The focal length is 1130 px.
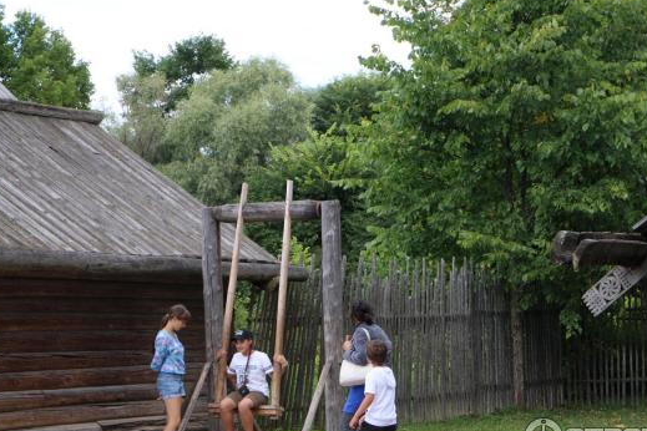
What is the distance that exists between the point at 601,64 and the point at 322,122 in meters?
27.7

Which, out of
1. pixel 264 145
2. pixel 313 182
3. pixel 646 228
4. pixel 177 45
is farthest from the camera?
pixel 177 45

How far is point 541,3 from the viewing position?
54.7ft

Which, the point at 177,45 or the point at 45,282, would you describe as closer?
the point at 45,282

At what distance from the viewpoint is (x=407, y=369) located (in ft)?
48.6

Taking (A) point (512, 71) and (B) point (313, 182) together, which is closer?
(A) point (512, 71)

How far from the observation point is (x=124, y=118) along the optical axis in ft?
169

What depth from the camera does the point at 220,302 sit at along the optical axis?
40.4 feet

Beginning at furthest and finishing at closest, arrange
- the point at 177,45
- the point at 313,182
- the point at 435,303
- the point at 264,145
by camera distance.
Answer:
the point at 177,45 > the point at 264,145 > the point at 313,182 > the point at 435,303

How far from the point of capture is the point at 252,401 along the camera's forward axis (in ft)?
38.6

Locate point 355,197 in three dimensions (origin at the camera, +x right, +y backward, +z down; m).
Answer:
(0.95, -33.34, -0.53)

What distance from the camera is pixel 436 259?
1751 cm

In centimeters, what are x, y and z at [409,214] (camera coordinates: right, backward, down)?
(129, -1705, -1)

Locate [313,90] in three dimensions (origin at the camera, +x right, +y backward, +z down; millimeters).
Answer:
(-444, -50534, -5579)

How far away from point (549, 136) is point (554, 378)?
4009 millimetres

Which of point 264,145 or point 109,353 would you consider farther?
point 264,145

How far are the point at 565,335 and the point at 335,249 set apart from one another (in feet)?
24.9

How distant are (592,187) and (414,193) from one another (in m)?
2.67

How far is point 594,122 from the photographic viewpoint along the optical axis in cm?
1560

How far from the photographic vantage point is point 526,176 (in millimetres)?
16844

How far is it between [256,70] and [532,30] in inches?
1244

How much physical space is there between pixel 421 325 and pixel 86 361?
192 inches

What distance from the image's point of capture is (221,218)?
12.3 metres
